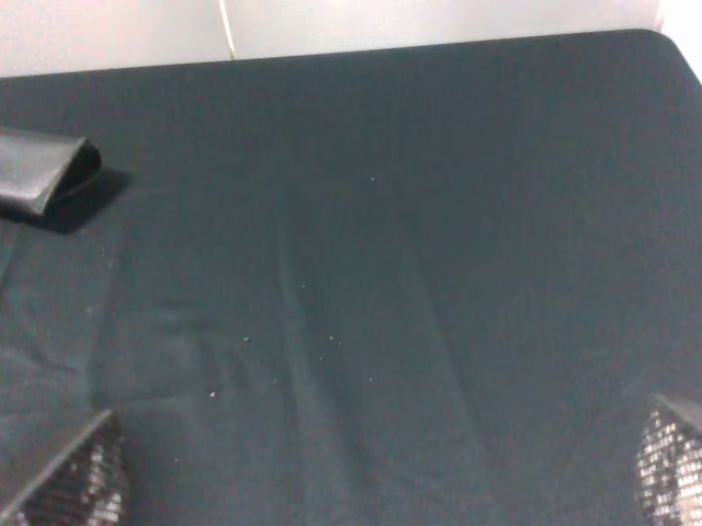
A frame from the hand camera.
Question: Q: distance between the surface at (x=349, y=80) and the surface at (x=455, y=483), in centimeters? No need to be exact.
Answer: Somewhere around 42 cm.

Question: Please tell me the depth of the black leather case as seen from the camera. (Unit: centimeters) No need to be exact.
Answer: It's roughly 51 cm from the lens.

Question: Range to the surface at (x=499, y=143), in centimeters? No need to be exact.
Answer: It's 57 cm away.

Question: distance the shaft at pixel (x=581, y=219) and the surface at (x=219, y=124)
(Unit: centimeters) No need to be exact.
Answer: I'd need a view that shows the shaft, and this one doesn't.

